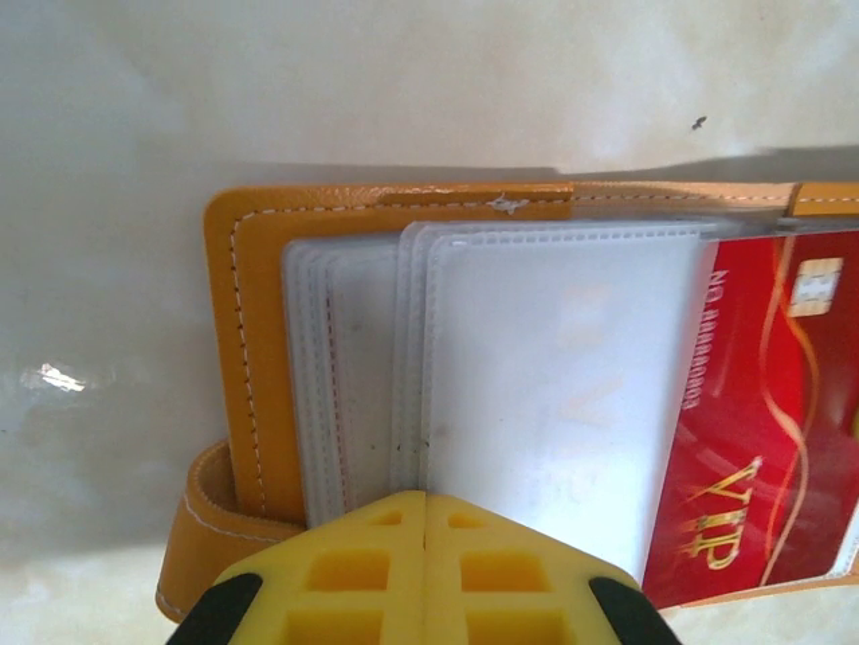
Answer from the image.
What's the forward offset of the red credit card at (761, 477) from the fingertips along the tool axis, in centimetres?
roughly 1.5 cm
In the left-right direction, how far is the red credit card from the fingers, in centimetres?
7.0 cm right
